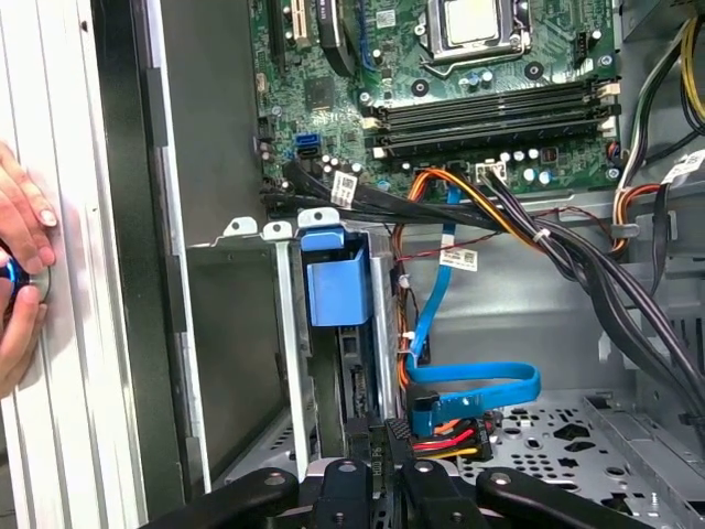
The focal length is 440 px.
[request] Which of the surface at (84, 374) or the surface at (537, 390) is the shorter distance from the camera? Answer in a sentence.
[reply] Of the surface at (84, 374) and the surface at (537, 390), nearest the camera position is the surface at (537, 390).
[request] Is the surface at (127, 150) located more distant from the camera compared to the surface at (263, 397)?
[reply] Nope.
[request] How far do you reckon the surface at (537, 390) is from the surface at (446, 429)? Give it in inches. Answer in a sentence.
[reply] Measured point to point, the surface at (537, 390) and the surface at (446, 429) are 1.6 inches apart.
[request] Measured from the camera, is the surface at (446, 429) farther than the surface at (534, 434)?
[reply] Nope.
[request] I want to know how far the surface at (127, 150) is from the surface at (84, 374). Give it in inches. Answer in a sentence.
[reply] The surface at (127, 150) and the surface at (84, 374) are 12.1 inches apart.
